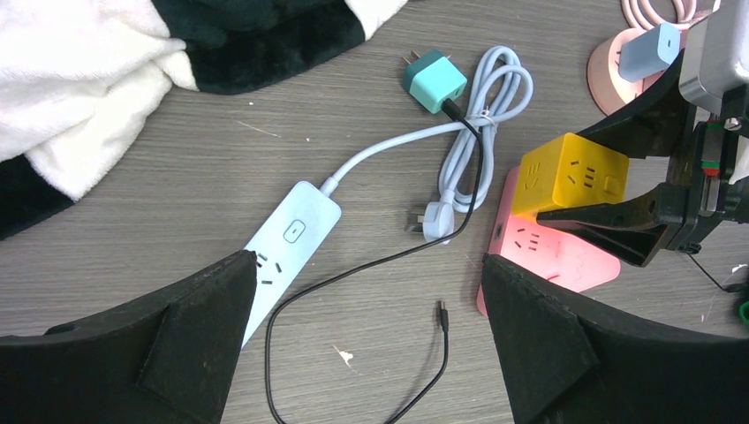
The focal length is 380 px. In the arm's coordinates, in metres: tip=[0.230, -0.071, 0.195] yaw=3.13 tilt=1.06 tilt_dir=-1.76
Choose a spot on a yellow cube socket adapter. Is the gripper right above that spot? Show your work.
Yellow cube socket adapter: pixel (573, 170)
Going straight down, the gripper lands at: (308, 268)
Offset right in the picture ≈ 0.181 m
Offset up in the picture ≈ 0.071 m
Picture right, in the arm's axes = (cos(yaw), sin(yaw)) = (cos(3.13), sin(3.13)) = (-1.000, 0.012)
Picture up, in the arm's axes = (-sin(yaw), cos(yaw)) = (-0.012, -1.000)
Move = offset right * picture right + offset up * picture up = 0.181 * (-1.000, 0.012) + 0.071 * (-0.012, -1.000) = (-0.182, -0.069) m
Goal = tip + move = (0.230, -0.071) + (-0.182, -0.069) = (0.048, -0.140) m
Length of the move = sqrt((-0.182)^2 + (-0.069)^2) = 0.195 m
Lined up (within 0.02 m)? 0.195 >= 0.02, so no
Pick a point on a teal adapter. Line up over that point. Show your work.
Teal adapter: pixel (435, 81)
Going straight down, the gripper lands at: (308, 268)
Offset right in the picture ≈ 0.102 m
Offset up in the picture ≈ 0.163 m
Picture right, in the arm's axes = (cos(yaw), sin(yaw)) = (cos(3.13), sin(3.13)) = (-1.000, 0.012)
Picture up, in the arm's axes = (-sin(yaw), cos(yaw)) = (-0.012, -1.000)
Move = offset right * picture right + offset up * picture up = 0.102 * (-1.000, 0.012) + 0.163 * (-0.012, -1.000) = (-0.104, -0.162) m
Goal = tip + move = (0.230, -0.071) + (-0.104, -0.162) = (0.126, -0.233) m
Length of the move = sqrt((-0.104)^2 + (-0.162)^2) = 0.193 m
Lined up to begin with (within 0.02 m)? 0.193 >= 0.02, so no
